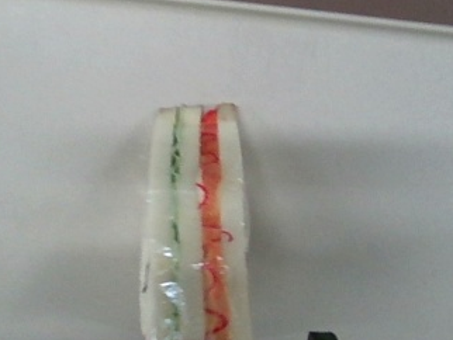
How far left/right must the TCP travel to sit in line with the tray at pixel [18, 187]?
Left by 9.3 cm

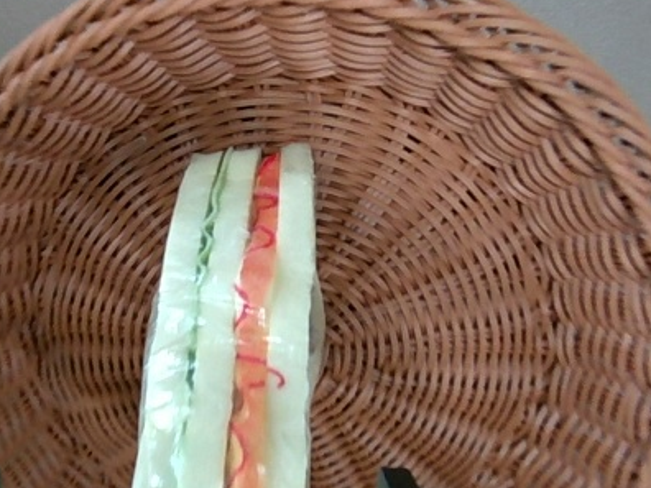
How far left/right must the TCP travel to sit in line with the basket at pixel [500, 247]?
Right by 11.4 cm

